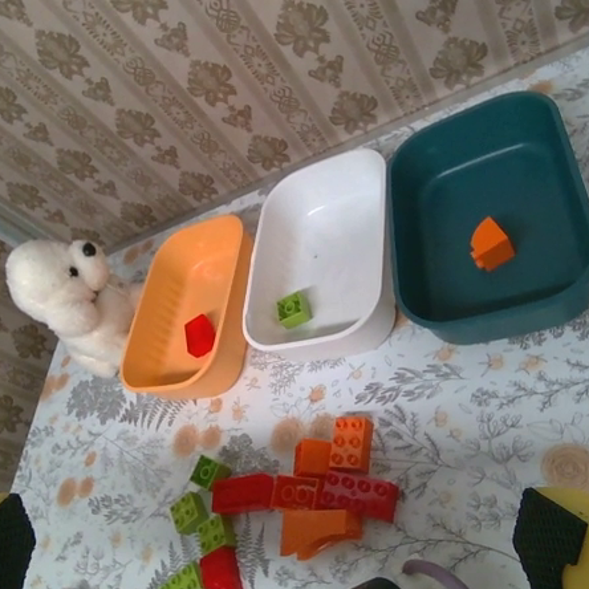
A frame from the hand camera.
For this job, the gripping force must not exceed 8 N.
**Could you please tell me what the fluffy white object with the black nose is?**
It is a plush toy dog.

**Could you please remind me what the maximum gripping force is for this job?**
The maximum gripping force is 8 N.

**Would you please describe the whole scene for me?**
Three open bins, one orange, one white and one dark teal, stand in a row on a surface with a floral print, and each holds a single toy brick. A pile of red, orange and green bricks lies in front of them. A white plush dog sits beside the orange bin, and patterned wallpaper covers the wall behind.

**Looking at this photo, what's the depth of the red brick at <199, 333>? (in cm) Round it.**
66 cm

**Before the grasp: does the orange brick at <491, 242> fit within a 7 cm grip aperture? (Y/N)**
Y

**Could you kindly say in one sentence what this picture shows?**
The picture shows colorful toy bricks on a floral-patterned surface, with three bins and a white plush dog near a wallpapered wall.

